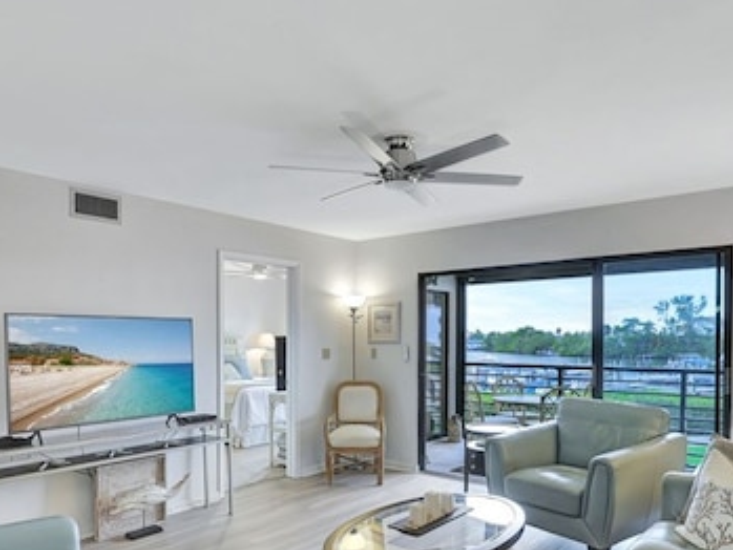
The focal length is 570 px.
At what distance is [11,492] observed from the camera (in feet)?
11.2

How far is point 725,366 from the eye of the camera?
12.8ft

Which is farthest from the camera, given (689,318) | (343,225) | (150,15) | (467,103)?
(343,225)

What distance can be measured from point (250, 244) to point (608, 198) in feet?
9.49

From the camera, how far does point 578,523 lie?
2.93m

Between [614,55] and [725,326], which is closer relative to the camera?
[614,55]

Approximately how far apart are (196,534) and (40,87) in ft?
9.27

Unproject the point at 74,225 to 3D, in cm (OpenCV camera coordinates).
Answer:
(-194, -30, 391)

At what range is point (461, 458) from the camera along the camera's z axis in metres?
5.59

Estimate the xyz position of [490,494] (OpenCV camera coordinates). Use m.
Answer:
(0.77, 1.37, 3.37)

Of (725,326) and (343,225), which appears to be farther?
(343,225)

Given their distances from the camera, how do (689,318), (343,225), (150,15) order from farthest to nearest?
(343,225) → (689,318) → (150,15)

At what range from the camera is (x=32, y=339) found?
3.46 meters

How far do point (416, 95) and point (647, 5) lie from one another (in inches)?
37.1

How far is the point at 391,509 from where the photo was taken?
9.18 ft

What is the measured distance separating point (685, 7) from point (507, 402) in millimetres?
4147

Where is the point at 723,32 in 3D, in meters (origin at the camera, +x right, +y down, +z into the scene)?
(1.23, -0.82, 2.03)

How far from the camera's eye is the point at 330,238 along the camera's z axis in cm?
577

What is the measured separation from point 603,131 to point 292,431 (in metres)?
3.70

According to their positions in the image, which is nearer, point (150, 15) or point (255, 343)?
point (150, 15)

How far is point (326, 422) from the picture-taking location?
17.0 feet

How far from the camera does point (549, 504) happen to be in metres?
3.08

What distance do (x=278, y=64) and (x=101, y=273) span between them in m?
2.41
